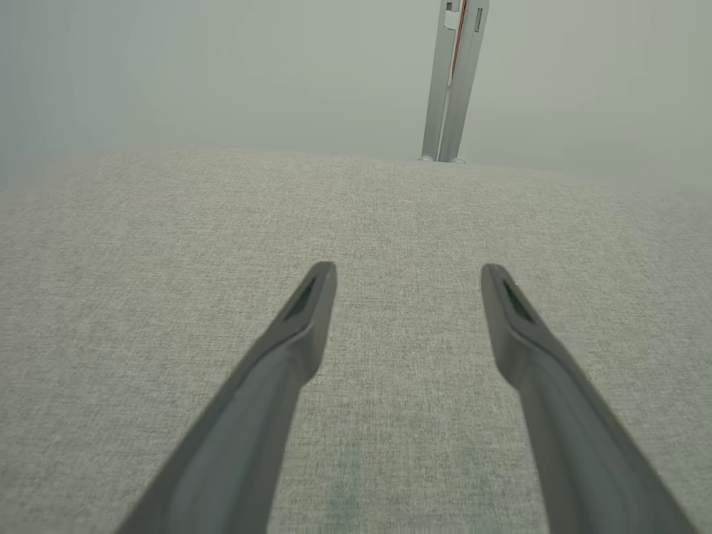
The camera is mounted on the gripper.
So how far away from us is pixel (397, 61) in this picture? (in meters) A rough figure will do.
~0.62 meters.
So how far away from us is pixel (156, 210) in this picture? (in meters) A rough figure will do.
~0.29 meters.
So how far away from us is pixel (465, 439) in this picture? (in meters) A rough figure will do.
~0.16 meters.
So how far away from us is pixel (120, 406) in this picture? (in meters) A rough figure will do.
~0.17 meters.
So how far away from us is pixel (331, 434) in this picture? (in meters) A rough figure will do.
~0.16 meters.
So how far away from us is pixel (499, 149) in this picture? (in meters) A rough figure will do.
~0.70 meters.
